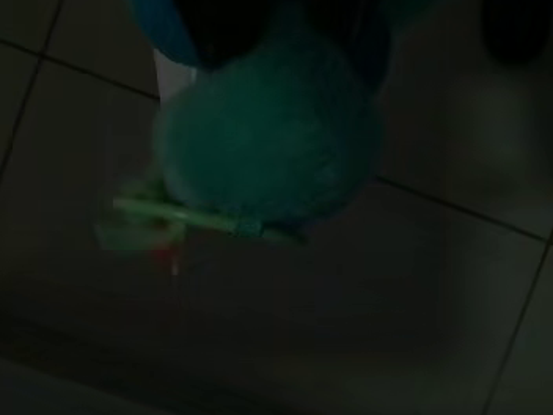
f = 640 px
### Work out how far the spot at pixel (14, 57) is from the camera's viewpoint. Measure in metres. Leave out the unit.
0.583

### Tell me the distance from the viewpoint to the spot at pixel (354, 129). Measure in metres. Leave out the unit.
0.087

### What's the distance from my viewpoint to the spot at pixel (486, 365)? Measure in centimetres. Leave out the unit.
65.2

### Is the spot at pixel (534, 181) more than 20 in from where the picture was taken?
Yes

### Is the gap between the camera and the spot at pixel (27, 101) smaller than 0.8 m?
Yes

